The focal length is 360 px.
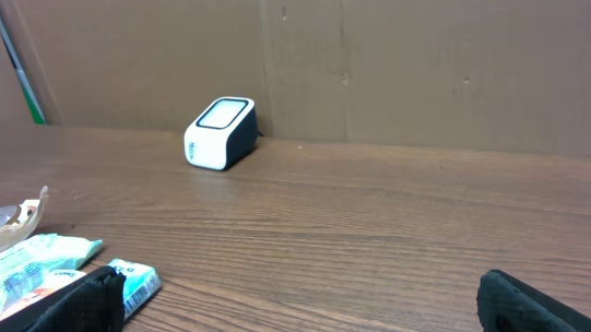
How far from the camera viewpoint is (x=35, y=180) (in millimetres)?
619

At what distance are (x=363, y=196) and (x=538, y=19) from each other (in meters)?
0.34

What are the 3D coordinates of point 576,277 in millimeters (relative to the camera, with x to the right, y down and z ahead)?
(260, 104, 317)

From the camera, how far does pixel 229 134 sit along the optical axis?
56.8 cm

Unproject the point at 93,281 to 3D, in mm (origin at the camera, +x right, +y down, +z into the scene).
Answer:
(-46, 26, 82)

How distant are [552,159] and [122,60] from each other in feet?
2.78

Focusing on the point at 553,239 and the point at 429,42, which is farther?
the point at 429,42

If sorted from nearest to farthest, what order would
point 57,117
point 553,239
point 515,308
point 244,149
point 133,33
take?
point 515,308 < point 553,239 < point 244,149 < point 133,33 < point 57,117

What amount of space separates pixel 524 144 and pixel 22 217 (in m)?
0.69

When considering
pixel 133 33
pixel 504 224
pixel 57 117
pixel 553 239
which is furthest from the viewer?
pixel 57 117

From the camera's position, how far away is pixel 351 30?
22.16 inches

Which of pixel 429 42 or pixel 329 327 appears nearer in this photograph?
pixel 329 327

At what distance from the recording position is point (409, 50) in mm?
546

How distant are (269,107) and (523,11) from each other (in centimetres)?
43.5

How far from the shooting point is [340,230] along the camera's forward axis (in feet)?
1.36

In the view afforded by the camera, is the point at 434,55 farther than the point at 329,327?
Yes

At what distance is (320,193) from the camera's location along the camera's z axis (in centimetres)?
49.3

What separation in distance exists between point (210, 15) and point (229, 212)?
38.6 centimetres

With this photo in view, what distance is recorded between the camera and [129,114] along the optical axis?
0.86 m

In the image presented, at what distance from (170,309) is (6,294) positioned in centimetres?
14.5

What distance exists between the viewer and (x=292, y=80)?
638mm

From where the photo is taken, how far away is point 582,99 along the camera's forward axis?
0.49 meters

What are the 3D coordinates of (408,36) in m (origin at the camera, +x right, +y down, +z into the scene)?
(0.175, -0.201, 0.537)
